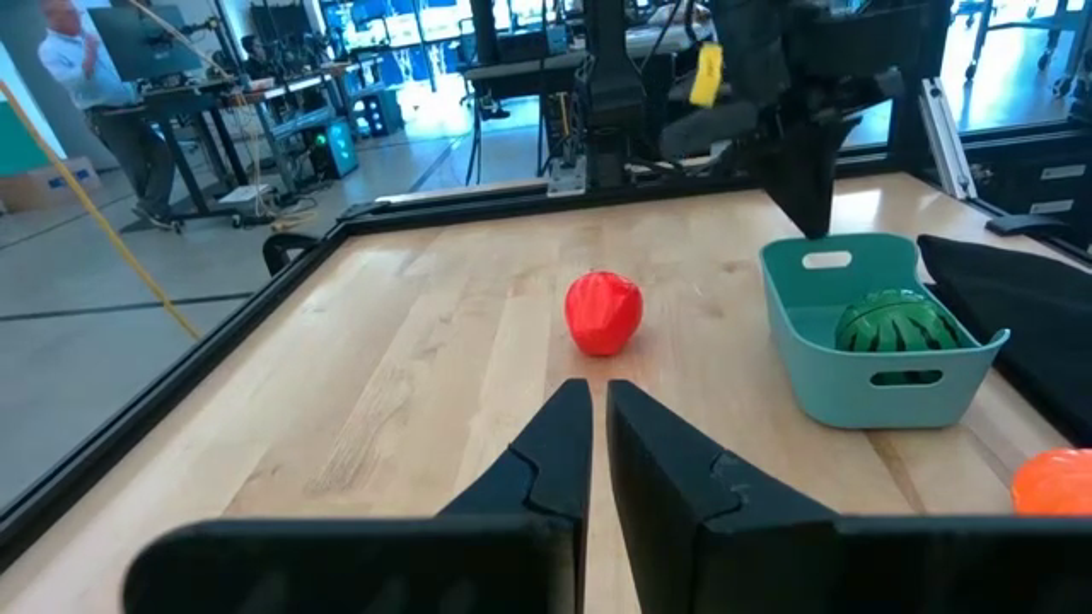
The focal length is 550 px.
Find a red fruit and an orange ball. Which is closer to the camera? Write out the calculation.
Red fruit: at (604, 307), depth ~ 40.4 cm
Orange ball: at (1051, 480), depth ~ 23.2 cm
Compare the depths: 23.2 < 40.4
Closer to the camera: orange ball
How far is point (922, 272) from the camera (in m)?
0.447
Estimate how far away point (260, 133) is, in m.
4.198
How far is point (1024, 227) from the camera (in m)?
0.490
